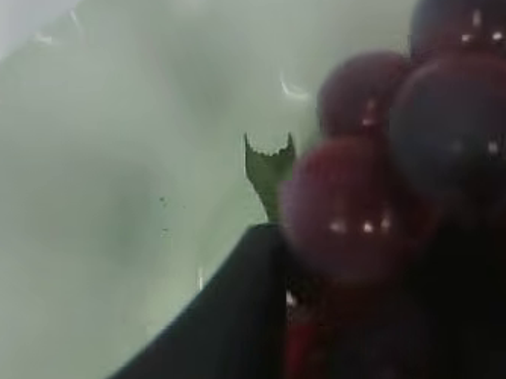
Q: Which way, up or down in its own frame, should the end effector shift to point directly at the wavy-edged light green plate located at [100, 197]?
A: Down.
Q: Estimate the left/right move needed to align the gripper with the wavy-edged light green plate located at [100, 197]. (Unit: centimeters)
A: Left: 7.6 centimeters.
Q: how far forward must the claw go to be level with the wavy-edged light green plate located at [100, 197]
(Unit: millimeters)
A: 98 millimeters.
